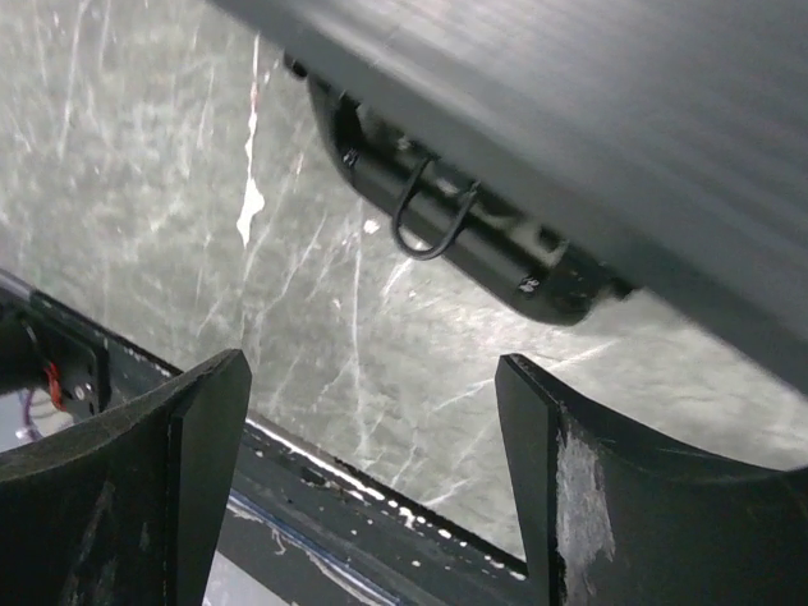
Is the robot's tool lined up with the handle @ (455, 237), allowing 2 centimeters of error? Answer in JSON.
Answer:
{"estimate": false}
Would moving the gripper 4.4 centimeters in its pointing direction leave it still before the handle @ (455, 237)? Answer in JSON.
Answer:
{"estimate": true}
